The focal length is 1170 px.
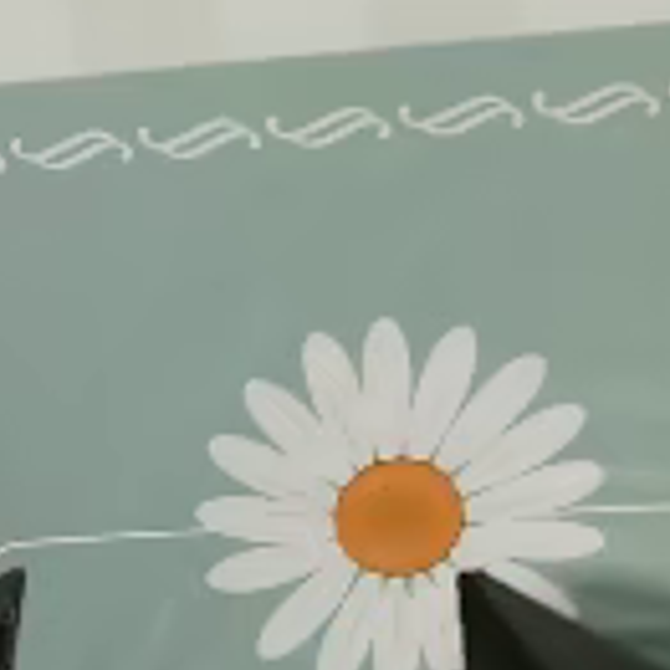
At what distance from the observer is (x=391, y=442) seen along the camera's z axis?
1.151ft

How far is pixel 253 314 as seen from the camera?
0.340 metres

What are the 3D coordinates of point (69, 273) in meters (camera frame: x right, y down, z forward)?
(-0.077, -0.018, 0.335)

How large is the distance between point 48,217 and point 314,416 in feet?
0.318

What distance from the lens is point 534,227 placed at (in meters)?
0.337

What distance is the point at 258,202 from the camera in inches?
13.08

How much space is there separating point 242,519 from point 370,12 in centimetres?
15.2

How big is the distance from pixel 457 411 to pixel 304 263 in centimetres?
6.3

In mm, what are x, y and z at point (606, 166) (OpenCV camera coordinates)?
(74, -46, 334)

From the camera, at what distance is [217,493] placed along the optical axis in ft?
1.157

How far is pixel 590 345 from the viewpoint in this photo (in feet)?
1.136

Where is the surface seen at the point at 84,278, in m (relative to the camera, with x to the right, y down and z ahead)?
(-0.072, -0.016, 0.335)

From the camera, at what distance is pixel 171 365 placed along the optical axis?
34.3cm

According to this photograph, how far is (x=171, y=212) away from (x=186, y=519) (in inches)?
3.70

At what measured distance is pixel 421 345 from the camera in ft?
1.128

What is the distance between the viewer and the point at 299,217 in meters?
0.334

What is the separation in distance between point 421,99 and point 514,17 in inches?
1.25

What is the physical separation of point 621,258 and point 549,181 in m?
0.030
